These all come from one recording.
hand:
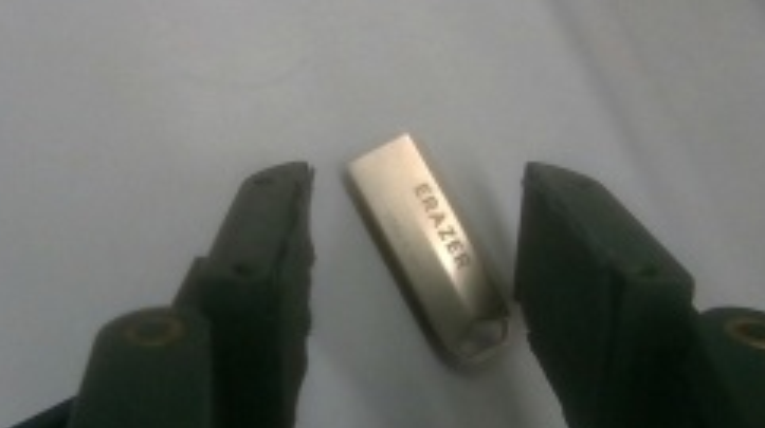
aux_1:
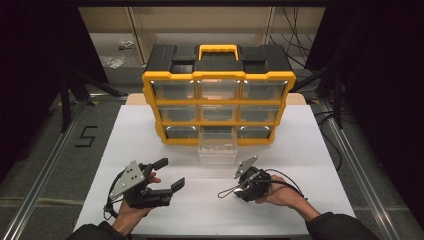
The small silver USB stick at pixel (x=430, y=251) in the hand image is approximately 1.4 cm in width.
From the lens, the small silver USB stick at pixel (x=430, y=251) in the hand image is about 11.3 cm away.
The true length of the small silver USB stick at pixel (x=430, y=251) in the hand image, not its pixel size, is 3.9 cm.
